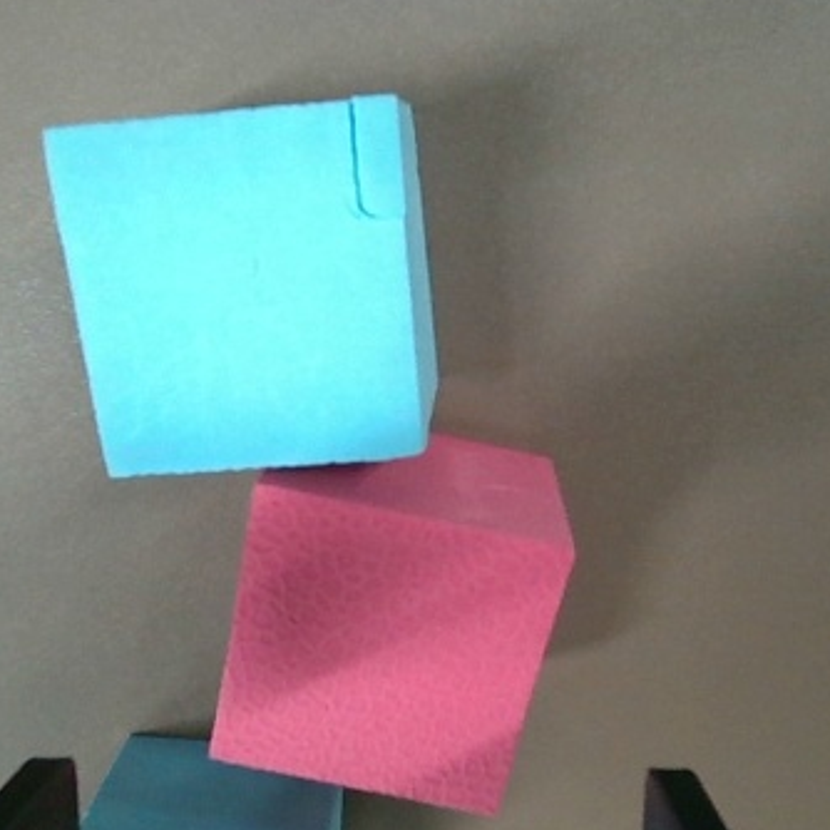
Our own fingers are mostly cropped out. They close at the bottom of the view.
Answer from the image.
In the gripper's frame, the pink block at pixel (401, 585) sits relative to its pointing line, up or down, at 0.037 m up.
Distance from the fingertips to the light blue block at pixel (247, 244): 0.099 m.
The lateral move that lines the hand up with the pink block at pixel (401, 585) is 0.006 m to the right.
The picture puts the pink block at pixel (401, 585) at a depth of 0.178 m.
